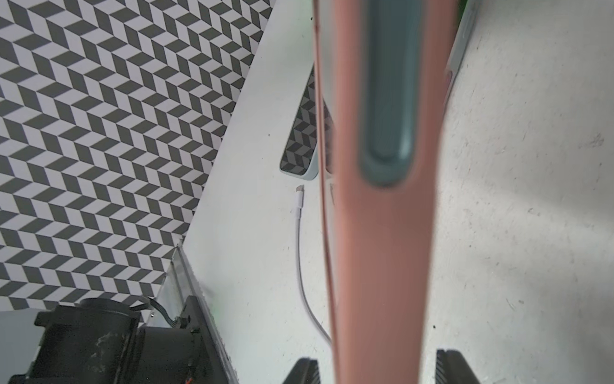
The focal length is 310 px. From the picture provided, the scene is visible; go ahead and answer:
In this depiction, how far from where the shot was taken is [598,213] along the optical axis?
0.111 metres

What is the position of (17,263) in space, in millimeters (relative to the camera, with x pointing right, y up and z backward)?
(-456, -106, -563)

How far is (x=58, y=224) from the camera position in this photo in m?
0.571

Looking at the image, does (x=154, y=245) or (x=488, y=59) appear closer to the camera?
(x=488, y=59)

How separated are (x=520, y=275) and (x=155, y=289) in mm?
680

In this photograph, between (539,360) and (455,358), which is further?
(539,360)

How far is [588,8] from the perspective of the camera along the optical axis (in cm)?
13.2

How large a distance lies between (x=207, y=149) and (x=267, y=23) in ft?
0.865

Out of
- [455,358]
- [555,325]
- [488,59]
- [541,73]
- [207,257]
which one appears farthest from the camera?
[207,257]

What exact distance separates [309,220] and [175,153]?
0.418 meters

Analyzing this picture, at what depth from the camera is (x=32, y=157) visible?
0.531 meters

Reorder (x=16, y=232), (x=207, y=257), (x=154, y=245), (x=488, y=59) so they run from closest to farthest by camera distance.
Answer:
1. (x=488, y=59)
2. (x=207, y=257)
3. (x=16, y=232)
4. (x=154, y=245)

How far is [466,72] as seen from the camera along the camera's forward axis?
0.588ft

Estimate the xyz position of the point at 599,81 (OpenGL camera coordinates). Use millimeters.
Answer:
(130, 46, -121)

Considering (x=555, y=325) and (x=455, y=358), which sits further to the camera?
(x=555, y=325)

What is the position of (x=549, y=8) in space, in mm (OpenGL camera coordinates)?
(129, 91, -148)

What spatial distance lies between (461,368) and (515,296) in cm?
7.8

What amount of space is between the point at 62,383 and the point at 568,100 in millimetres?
399

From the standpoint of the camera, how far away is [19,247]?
558mm

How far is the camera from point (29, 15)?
0.491 meters

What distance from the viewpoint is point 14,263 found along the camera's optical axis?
22.09 inches

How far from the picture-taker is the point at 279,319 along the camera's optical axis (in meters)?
0.278

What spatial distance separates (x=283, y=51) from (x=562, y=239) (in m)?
0.431
